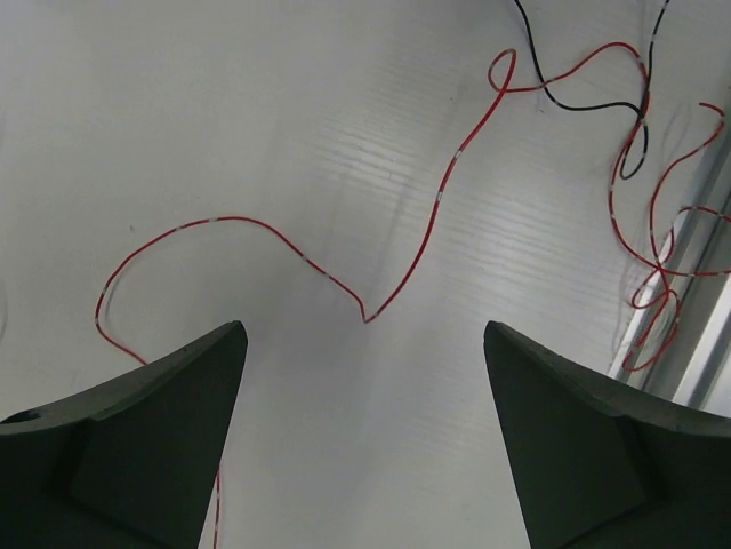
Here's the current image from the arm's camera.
1. What's the range from the camera to the surface at (x=521, y=151) in millimetres? Just the number.
213
2. For the surface at (x=58, y=133) and the surface at (x=150, y=476), how much farther from the camera is the first in millimetres? Just the number.
123
3. The surface at (x=369, y=448) — depth in millimetres? Just the number.
240
4. Estimate how far the surface at (x=58, y=133) lies from the surface at (x=521, y=151) in the physical scene. (Unit: millimetres) Just the number.
221
5. Find the real distance, not the image one, between the surface at (x=369, y=448) and the surface at (x=150, y=476). (Unit: millimetres) Just the number.
167
6. Give the depth of the surface at (x=570, y=324) relative to the camera. (Unit: millimetres) Just the number.
228
7. Would the surface at (x=401, y=364) be more than 300 millimetres from the camera in this shot? True or false?
false
